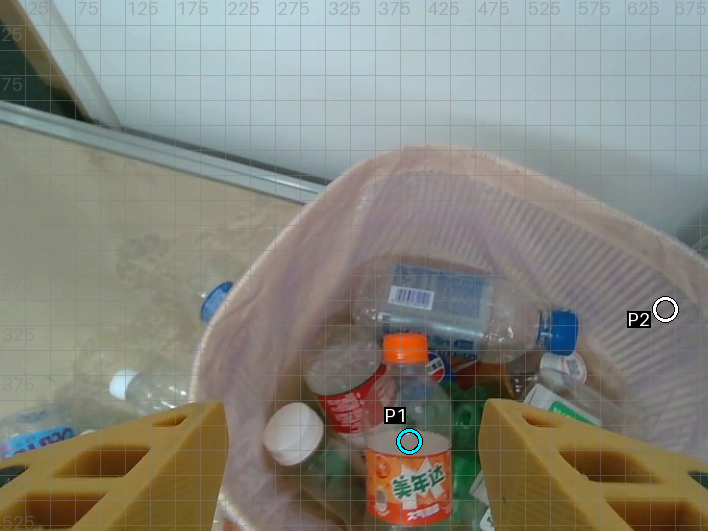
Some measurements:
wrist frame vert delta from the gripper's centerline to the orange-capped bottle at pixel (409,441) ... 15 cm down
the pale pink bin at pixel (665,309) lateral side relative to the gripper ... right
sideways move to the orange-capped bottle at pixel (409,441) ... 3 cm to the right
